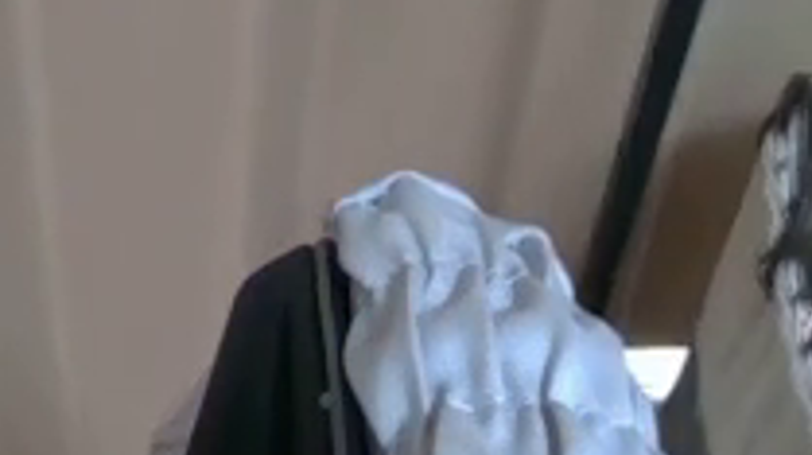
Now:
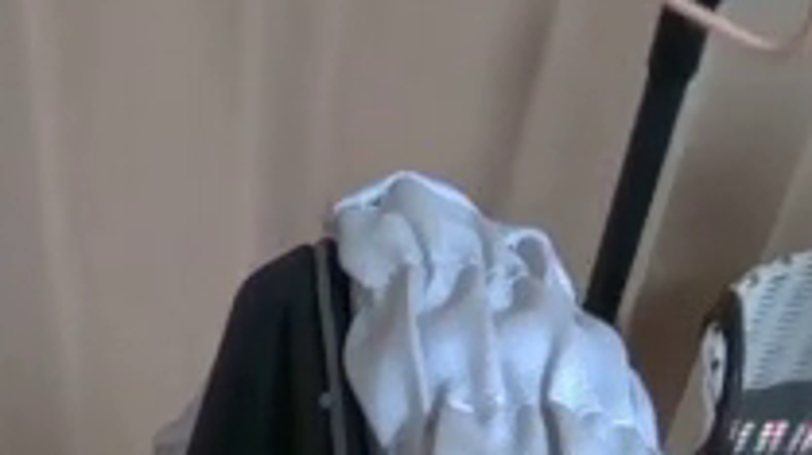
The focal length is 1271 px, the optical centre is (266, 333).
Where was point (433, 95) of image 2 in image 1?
out of view
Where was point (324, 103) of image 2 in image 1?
out of view
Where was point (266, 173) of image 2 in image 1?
out of view
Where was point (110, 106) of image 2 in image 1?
out of view
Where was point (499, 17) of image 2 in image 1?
out of view
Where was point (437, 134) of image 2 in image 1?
out of view
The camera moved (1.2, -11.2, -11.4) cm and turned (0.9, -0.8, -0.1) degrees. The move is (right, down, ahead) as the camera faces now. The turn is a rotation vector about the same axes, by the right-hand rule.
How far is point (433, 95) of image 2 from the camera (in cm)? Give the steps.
Same point in image 1: out of view, so can't triangulate
Estimated depth ≈ 84.3 cm
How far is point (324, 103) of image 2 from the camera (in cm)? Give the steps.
Same point in image 1: out of view, so can't triangulate
Estimated depth ≈ 80.6 cm
